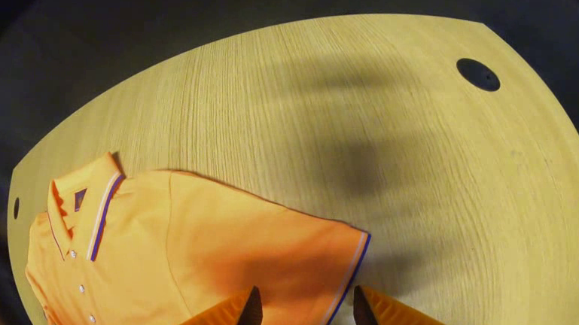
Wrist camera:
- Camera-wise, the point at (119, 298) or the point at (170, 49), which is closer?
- The point at (119, 298).
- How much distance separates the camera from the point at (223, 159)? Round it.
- About 20 cm.
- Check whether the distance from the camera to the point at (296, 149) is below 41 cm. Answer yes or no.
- Yes.
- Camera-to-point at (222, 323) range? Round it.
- About 9 cm.
